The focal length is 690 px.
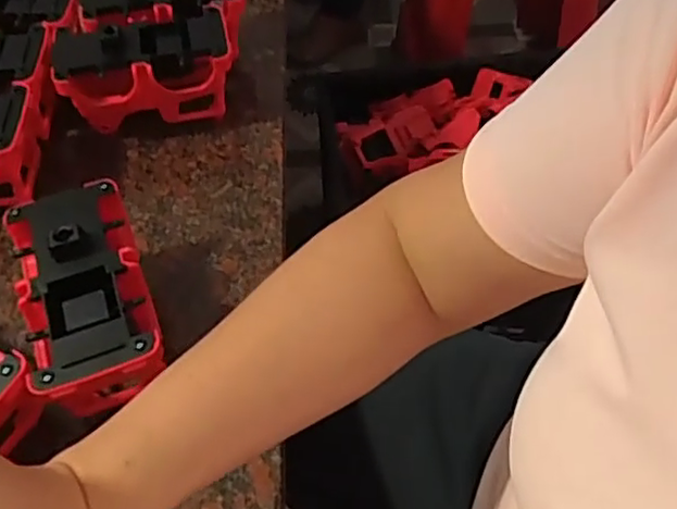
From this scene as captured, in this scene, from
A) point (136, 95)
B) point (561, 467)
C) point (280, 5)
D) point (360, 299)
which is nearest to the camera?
point (561, 467)

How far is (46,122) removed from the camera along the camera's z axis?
631mm

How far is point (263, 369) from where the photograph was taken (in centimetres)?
32.0

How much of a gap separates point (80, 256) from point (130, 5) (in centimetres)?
30.4

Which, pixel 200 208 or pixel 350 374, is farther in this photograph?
pixel 200 208

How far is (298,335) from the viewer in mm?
331

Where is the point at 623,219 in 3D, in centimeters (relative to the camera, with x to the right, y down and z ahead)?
(9.3, -1.2, 22.6)

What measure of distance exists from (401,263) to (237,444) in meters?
0.116

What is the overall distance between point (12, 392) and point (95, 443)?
0.172 m

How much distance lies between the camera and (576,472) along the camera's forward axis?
0.814ft

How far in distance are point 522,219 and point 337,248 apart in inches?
3.96

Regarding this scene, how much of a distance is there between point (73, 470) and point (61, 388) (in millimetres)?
153

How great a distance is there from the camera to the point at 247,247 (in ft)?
1.918

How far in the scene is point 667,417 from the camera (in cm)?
21.6

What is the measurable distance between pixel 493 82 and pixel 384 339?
0.875 metres

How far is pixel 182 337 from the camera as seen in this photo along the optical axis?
1.772 feet

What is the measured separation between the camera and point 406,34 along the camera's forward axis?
1.499 m

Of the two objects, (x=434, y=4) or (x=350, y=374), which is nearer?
(x=350, y=374)

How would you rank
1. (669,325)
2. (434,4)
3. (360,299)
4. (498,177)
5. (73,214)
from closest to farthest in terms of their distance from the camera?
(669,325) → (498,177) → (360,299) → (73,214) → (434,4)

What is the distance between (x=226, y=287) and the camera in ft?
1.839

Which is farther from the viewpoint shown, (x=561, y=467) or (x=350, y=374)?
(x=350, y=374)

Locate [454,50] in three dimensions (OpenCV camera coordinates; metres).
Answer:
(0.261, -0.458, 1.516)

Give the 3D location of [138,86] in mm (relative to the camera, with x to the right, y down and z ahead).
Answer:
(-176, -148, 597)
